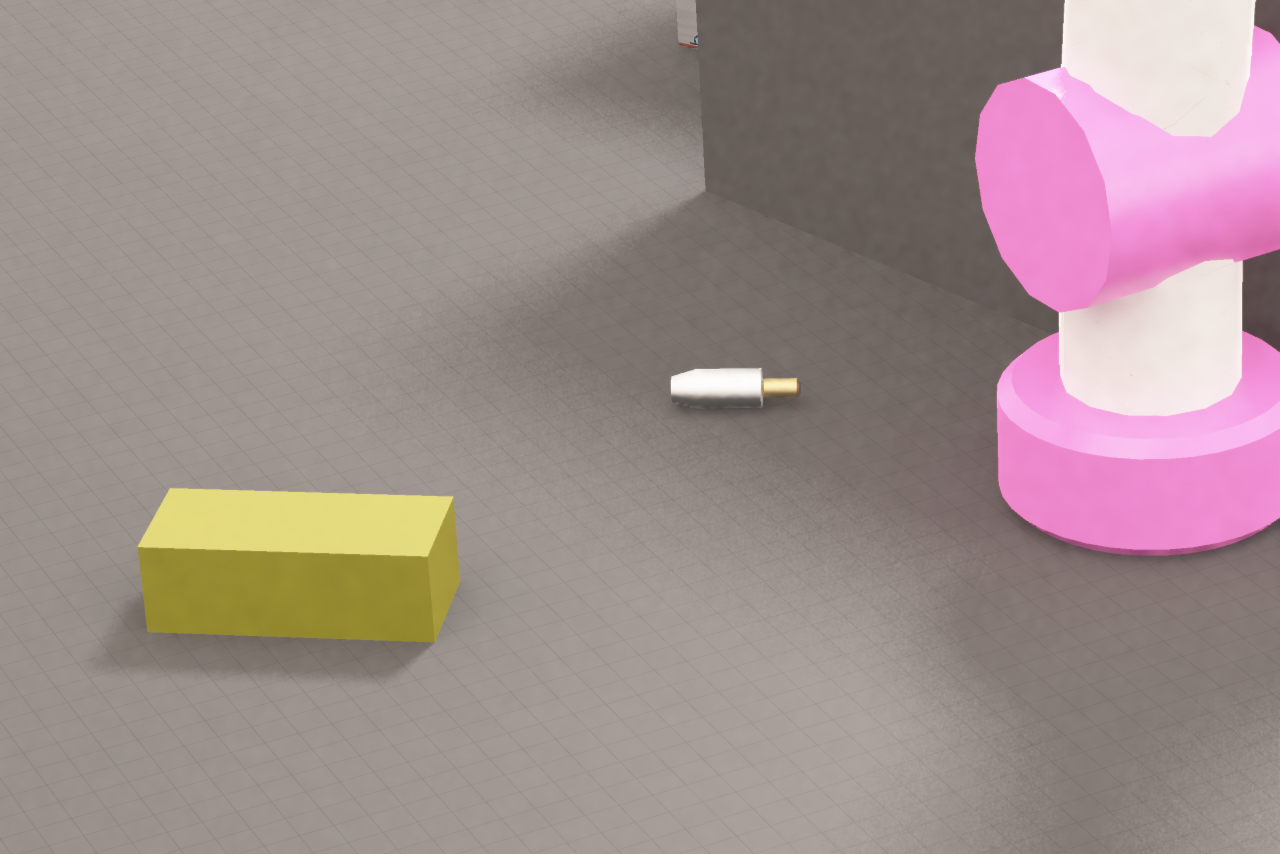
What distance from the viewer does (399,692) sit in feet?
3.781

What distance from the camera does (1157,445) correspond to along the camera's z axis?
1.180 meters

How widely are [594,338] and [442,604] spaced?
0.567 ft

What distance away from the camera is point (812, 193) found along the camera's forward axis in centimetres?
138.6

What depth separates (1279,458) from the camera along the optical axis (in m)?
1.194

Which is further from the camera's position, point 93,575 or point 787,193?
point 787,193

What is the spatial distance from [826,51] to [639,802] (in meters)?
0.336

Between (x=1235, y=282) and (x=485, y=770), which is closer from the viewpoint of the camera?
(x=485, y=770)

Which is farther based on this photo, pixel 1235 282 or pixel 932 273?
pixel 932 273

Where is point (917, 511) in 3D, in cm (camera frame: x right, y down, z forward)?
(7.6, 2.3, 122.6)

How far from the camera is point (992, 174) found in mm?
1191

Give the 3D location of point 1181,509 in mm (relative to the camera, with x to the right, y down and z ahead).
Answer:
(143, 22, 1185)

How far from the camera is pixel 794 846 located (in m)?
1.076

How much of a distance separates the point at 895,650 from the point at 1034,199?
0.408ft

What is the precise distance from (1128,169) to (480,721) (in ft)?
0.712

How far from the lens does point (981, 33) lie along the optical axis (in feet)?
4.265

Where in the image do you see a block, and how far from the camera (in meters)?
(300, 564), 1.171 meters

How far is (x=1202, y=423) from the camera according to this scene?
3.893 feet
